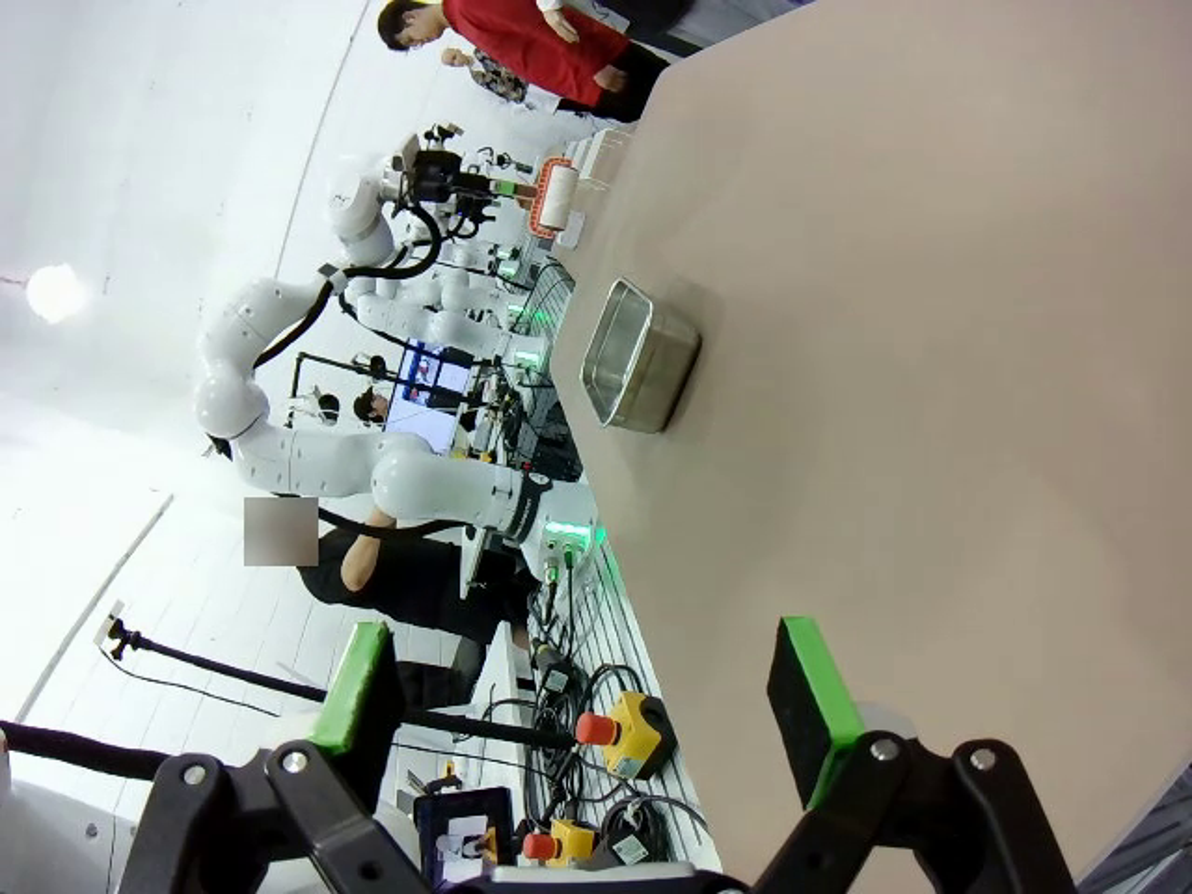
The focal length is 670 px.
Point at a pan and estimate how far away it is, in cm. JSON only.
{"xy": [637, 356], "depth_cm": 58.3}
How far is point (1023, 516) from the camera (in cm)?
23.9
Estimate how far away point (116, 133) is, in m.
3.51
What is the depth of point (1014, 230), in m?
0.27
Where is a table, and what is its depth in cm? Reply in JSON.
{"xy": [932, 373], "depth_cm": 31.3}
